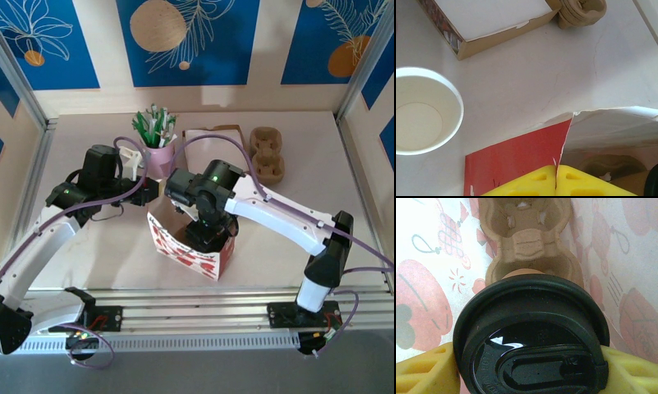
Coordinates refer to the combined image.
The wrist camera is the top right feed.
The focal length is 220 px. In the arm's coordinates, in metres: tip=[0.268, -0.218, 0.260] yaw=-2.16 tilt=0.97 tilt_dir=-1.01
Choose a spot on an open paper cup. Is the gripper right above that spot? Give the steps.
Open paper cup: at (414, 111)
Going straight down, the gripper lands at: (463, 185)
Error right in the picture ≈ -0.075 m
Error up in the picture ≈ 0.092 m
Picture right, in the arm's axes = (cos(yaw), sin(yaw)) = (cos(-2.16), sin(-2.16)) = (-0.556, -0.831)
Picture up, in the arm's axes = (-sin(yaw), cos(yaw)) = (0.831, -0.556)
Move = error right · picture right + error up · picture up = -0.075 · (-0.556, -0.831) + 0.092 · (0.831, -0.556) = (0.118, 0.011) m
Goal = tip + move = (0.268, -0.218) + (0.118, 0.011) = (0.386, -0.207) m
Distance to move = √(0.118² + 0.011²) = 0.119 m
Lined up (within 0.02 m)? 0.119 ≥ 0.02, so no
